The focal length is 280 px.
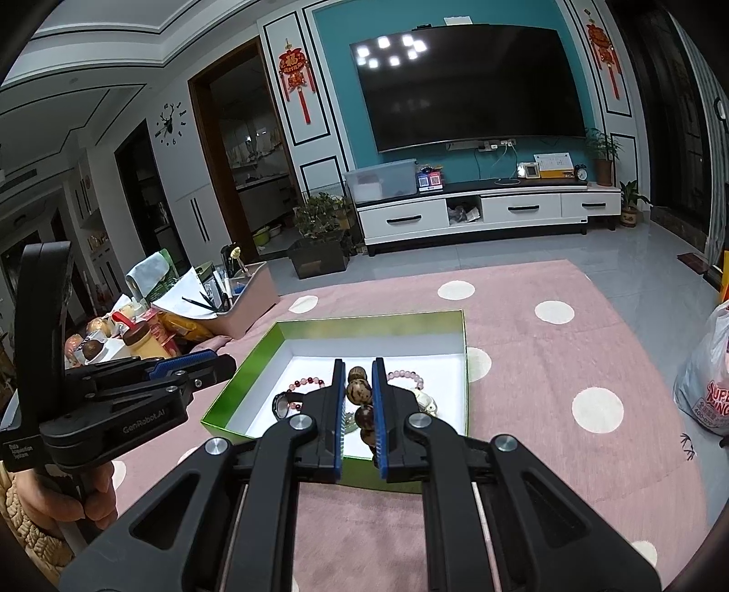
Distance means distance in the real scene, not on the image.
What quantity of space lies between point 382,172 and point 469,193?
578 mm

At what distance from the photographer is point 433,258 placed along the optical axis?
1750mm

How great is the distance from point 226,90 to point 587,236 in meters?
4.079

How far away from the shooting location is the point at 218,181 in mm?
2338

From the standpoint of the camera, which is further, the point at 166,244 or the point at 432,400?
the point at 166,244

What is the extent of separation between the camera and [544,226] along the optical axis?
5.308ft

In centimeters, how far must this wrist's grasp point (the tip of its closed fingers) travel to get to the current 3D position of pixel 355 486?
18.0

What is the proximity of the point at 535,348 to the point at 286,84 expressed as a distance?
238.4 centimetres

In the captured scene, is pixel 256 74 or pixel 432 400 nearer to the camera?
pixel 432 400

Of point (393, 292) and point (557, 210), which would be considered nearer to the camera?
point (393, 292)

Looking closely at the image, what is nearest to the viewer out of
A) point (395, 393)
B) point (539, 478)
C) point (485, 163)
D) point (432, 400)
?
point (539, 478)

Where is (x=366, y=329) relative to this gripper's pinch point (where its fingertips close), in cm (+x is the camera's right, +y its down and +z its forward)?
(0.7, 1.0, 25.0)

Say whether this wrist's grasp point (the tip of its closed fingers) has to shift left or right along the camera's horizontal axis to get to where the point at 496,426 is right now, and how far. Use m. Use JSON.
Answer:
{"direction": "right", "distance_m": 0.143}

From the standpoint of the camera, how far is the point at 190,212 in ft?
8.316

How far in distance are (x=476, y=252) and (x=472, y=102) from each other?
109.5cm

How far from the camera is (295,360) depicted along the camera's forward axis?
0.438 m

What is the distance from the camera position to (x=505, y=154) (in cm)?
167.9

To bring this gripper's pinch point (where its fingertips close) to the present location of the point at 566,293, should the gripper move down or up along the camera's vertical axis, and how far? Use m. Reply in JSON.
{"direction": "up", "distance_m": 0.039}

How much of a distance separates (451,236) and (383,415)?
1.917 meters

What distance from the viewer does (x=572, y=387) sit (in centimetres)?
25.1

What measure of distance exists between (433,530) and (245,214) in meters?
3.386

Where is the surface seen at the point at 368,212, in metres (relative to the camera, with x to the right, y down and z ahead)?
(0.053, -0.562, 1.842)

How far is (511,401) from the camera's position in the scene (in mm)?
272

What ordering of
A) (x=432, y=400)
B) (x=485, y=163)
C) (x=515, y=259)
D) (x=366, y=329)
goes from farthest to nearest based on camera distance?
1. (x=485, y=163)
2. (x=515, y=259)
3. (x=366, y=329)
4. (x=432, y=400)

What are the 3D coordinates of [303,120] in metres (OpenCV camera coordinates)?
(-0.450, -1.373, 1.867)

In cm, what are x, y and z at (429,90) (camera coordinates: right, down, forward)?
(48.4, -144.6, 155.1)

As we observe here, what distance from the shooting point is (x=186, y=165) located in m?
2.247
